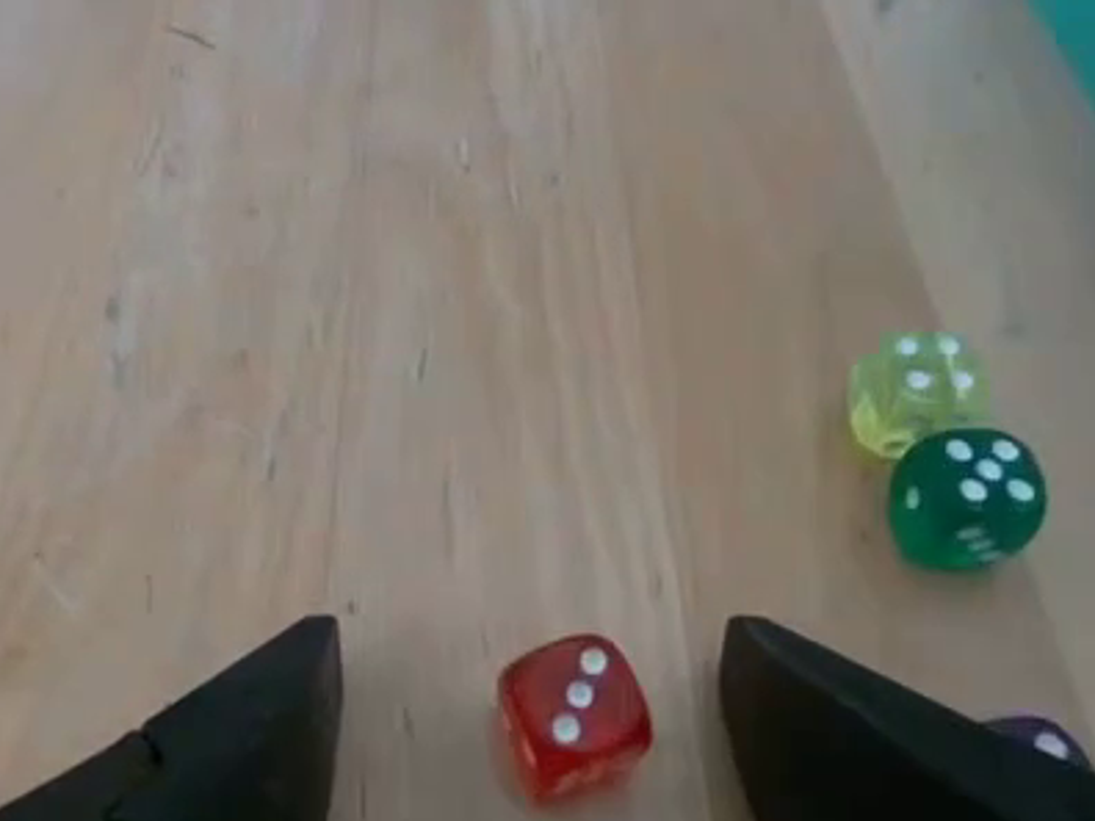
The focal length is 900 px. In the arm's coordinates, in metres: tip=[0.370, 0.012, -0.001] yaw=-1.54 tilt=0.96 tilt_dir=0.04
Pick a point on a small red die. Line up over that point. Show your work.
Small red die: pixel (573, 722)
Spot straight below the gripper: (527, 657)
Offset right in the picture ≈ 0.005 m
Offset up in the picture ≈ -0.010 m
Picture right, in the arm's axes = (cos(yaw), sin(yaw)) = (cos(-1.54), sin(-1.54)) = (0.031, -1.000)
Picture up, in the arm's axes = (-sin(yaw), cos(yaw)) = (1.000, 0.031)
Move = offset right × picture right + offset up × picture up = 0.005 × (0.031, -1.000) + (-0.010) × (1.000, 0.031) = (-0.010, -0.005) m
Goal = tip + move = (0.370, 0.012) + (-0.010, -0.005) = (0.360, 0.007) m
Distance to move = √((-0.010)² + (-0.005)²) = 0.011 m
Lined up before moving (within 0.02 m)? 0.011 < 0.02, so yes
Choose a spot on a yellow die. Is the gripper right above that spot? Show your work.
Yellow die: pixel (911, 393)
Spot straight below the gripper: (527, 657)
Offset right in the picture ≈ 0.054 m
Offset up in the picture ≈ 0.035 m
Picture right, in the arm's axes = (cos(yaw), sin(yaw)) = (cos(-1.54), sin(-1.54)) = (0.031, -1.000)
Picture up, in the arm's axes = (-sin(yaw), cos(yaw)) = (1.000, 0.031)
Move = offset right × picture right + offset up × picture up = 0.054 × (0.031, -1.000) + 0.035 × (1.000, 0.031) = (0.037, -0.053) m
Goal = tip + move = (0.370, 0.012) + (0.037, -0.053) = (0.407, -0.041) m
Distance to move = √(0.037² + (-0.053)²) = 0.065 m
Lined up (within 0.02 m)? 0.065 ≥ 0.02, so no
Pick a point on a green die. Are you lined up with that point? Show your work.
Green die: pixel (966, 504)
Spot straight below the gripper: (527, 657)
Offset right in the picture ≈ 0.057 m
Offset up in the picture ≈ 0.018 m
Picture right, in the arm's axes = (cos(yaw), sin(yaw)) = (cos(-1.54), sin(-1.54)) = (0.031, -1.000)
Picture up, in the arm's axes = (-sin(yaw), cos(yaw)) = (1.000, 0.031)
Move = offset right × picture right + offset up × picture up = 0.057 × (0.031, -1.000) + 0.018 × (1.000, 0.031) = (0.020, -0.056) m
Goal = tip + move = (0.370, 0.012) + (0.020, -0.056) = (0.390, -0.044) m
Distance to move = √(0.020² + (-0.056)²) = 0.059 m
Lined up (within 0.02 m)? 0.059 ≥ 0.02, so no
